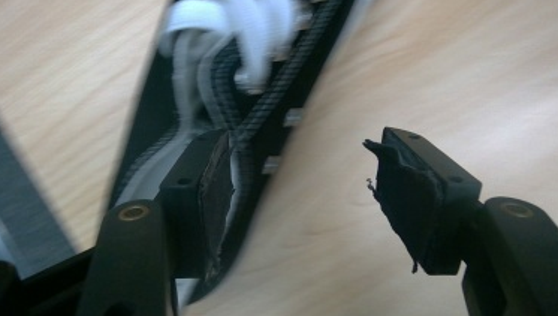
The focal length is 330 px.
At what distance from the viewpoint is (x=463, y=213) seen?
0.250ft

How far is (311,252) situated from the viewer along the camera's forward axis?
0.174 m

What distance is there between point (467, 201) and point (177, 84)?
0.134m

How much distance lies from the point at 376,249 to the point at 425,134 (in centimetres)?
6.6

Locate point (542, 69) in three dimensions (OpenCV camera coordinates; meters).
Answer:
(0.133, -0.045, 0.161)

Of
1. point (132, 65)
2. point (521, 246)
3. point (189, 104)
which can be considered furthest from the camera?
point (132, 65)

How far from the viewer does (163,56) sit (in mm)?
159

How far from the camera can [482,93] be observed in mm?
164

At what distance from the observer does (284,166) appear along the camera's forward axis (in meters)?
0.175

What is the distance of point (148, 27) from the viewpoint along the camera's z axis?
18.0cm

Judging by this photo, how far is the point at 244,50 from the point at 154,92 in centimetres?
4.9

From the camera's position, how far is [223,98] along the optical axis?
0.516ft

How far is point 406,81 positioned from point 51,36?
0.648 feet

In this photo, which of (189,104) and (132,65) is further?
(132,65)

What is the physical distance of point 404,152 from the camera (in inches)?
3.78

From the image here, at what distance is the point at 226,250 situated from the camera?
179 millimetres

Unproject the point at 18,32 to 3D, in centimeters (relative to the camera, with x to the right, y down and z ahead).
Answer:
(-14.8, -7.2, 18.7)

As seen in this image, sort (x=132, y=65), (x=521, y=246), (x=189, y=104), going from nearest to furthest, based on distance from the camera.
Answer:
(x=521, y=246)
(x=189, y=104)
(x=132, y=65)

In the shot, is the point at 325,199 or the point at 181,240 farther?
the point at 325,199

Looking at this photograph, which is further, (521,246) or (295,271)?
(295,271)

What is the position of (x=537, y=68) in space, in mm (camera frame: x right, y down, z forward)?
(131, -45, 161)

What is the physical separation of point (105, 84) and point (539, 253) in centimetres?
20.0

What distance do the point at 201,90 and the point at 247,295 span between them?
112 millimetres
